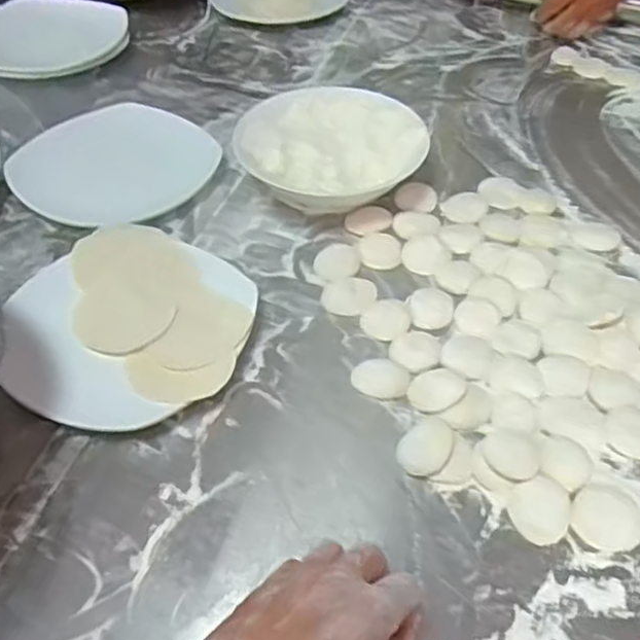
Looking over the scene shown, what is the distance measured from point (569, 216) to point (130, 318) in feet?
1.32

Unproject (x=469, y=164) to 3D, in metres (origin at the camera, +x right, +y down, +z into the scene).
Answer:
(0.151, -0.157, 0.713)

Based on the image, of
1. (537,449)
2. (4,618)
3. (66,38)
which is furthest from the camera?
(66,38)

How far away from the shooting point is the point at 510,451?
46.6 centimetres

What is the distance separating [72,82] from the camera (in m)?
0.83

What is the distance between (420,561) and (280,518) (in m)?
0.09

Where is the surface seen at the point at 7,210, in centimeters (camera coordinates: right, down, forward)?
(-28.6, -10.0, 65.5)

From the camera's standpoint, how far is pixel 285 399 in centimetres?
50.7

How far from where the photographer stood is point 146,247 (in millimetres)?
585

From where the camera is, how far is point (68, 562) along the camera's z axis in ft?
1.38

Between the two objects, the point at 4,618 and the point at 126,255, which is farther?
the point at 126,255

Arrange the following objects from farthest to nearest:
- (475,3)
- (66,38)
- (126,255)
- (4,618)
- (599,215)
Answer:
(475,3) > (66,38) > (599,215) > (126,255) > (4,618)

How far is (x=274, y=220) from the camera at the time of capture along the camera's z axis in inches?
25.46

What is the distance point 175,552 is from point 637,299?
39.7 cm

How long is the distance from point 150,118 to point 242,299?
10.80 inches

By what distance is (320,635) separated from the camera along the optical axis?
30.7 cm

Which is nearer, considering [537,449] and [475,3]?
[537,449]

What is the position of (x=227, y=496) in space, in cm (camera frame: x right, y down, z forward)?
(-5.8, 11.2, 45.4)

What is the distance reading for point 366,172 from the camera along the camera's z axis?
65.7 cm

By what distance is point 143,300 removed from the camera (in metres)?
0.55

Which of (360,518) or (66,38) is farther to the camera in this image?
(66,38)

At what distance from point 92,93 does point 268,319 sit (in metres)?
0.43

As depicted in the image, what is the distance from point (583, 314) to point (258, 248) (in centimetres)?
27.3
